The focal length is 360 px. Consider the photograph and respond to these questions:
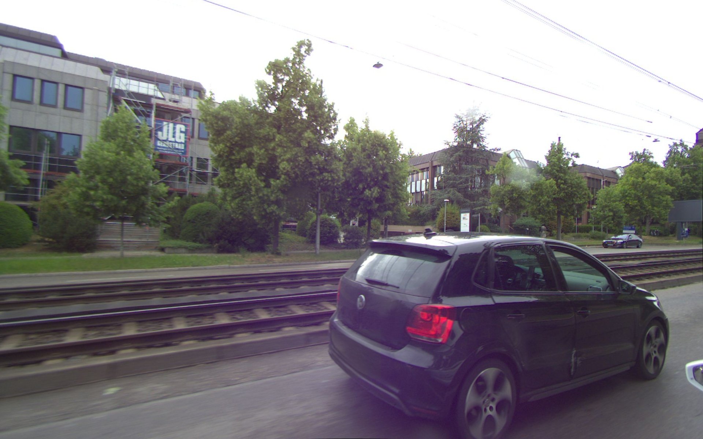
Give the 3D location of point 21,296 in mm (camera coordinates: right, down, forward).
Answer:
(-6967, 1505, 7551)

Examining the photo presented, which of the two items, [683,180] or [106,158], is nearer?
[106,158]

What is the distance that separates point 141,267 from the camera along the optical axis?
15.1 meters

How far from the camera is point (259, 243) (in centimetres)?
2395

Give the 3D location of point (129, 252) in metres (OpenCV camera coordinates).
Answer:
(-12.52, 1.66, 20.10)

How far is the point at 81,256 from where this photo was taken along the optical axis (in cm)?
1667

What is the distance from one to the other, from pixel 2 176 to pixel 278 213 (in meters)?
11.8

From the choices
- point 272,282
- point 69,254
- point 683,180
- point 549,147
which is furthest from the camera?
point 683,180

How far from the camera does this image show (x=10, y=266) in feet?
44.7

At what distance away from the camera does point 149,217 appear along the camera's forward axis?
1763 centimetres

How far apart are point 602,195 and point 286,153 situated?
4139 centimetres

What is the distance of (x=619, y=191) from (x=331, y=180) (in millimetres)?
45177

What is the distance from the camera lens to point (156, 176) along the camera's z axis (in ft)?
54.3

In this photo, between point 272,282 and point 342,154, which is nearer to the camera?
point 272,282

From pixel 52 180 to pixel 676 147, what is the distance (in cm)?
7932

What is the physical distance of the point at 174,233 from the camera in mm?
22846

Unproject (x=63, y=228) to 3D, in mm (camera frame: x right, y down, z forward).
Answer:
(-16139, 307, 20020)

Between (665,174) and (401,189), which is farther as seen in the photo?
(665,174)

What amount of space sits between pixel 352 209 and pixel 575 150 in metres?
27.7

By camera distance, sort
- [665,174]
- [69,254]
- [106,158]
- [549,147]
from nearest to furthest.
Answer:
[106,158], [69,254], [549,147], [665,174]

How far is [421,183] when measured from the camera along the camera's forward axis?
175 ft

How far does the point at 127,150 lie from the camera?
17.0 meters

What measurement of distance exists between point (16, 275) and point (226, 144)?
9.95m
